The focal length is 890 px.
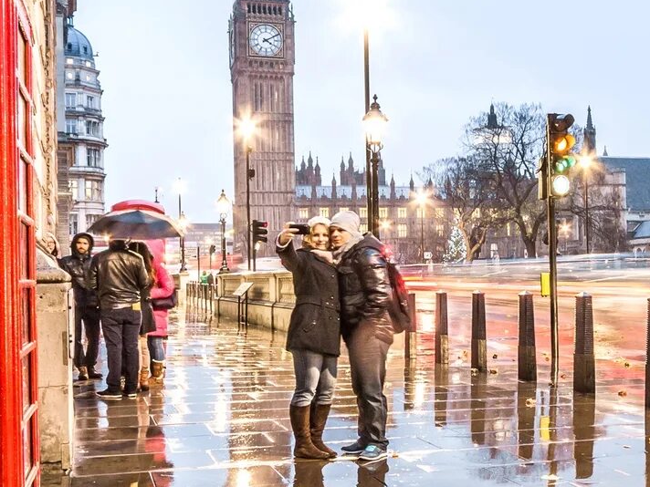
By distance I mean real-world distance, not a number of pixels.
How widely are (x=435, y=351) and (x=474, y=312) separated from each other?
1.61m

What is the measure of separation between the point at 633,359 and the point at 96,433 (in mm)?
8385

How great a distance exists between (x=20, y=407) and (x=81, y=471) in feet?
11.6

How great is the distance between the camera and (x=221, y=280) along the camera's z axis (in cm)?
2845

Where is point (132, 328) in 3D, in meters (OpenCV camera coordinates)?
(-2.22, 1.01, 10.43)

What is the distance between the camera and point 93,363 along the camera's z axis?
12.3m

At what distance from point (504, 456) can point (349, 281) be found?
181cm

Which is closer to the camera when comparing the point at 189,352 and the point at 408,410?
the point at 408,410

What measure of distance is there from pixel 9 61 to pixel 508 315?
69.2 feet

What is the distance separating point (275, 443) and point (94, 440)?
163cm

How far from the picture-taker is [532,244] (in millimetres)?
65827

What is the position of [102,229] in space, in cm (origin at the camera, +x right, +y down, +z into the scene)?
(-325, -19, 1329)

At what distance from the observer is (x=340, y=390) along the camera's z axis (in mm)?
10917

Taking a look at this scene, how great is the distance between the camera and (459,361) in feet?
43.2

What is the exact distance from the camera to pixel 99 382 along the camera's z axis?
12028mm

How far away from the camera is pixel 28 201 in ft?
13.1

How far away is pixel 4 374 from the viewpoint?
300 cm

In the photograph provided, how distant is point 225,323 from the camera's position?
984 inches

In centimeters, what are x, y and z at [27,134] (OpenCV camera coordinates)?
(-127, -46, 390)
